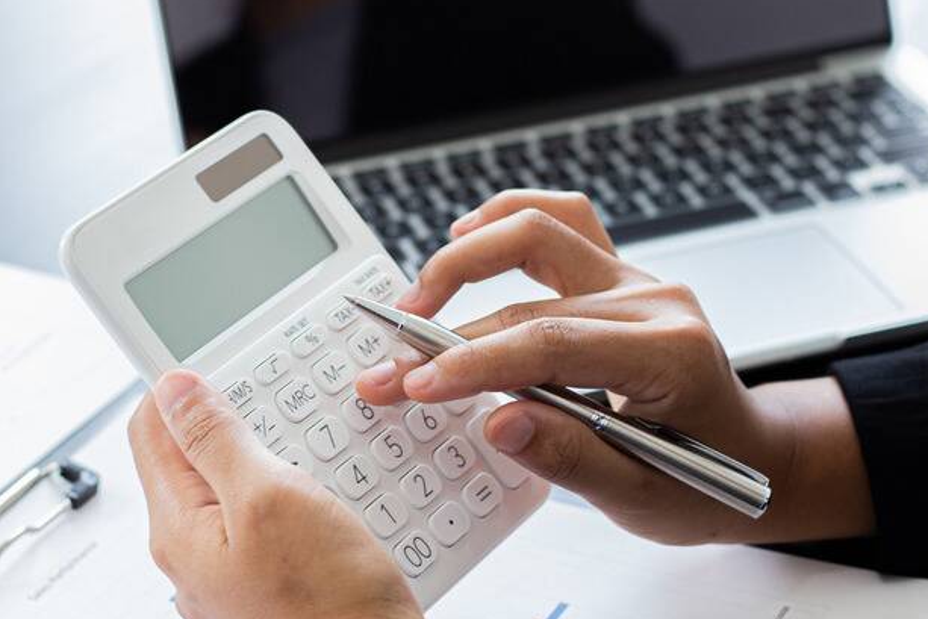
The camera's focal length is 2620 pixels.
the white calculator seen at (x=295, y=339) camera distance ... 30.7 in
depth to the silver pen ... 29.8 in
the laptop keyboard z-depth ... 39.4 in
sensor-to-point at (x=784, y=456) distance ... 31.4 in
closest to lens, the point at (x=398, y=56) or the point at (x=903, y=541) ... the point at (x=903, y=541)
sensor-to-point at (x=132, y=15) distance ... 46.1 in
